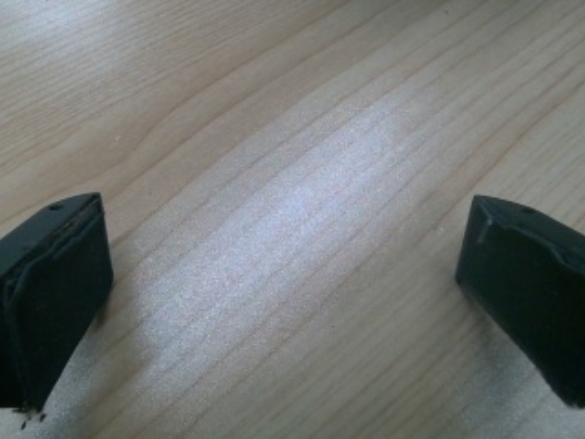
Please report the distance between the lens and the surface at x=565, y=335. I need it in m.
approx. 0.064 m

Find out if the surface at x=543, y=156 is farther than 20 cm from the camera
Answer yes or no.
no

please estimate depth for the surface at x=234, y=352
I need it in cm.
approx. 9.2 cm

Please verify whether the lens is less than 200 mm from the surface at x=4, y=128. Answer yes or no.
yes

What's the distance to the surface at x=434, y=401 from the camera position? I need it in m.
approx. 0.092 m

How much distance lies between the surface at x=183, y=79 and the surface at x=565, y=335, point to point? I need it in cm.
approx. 11.4 cm

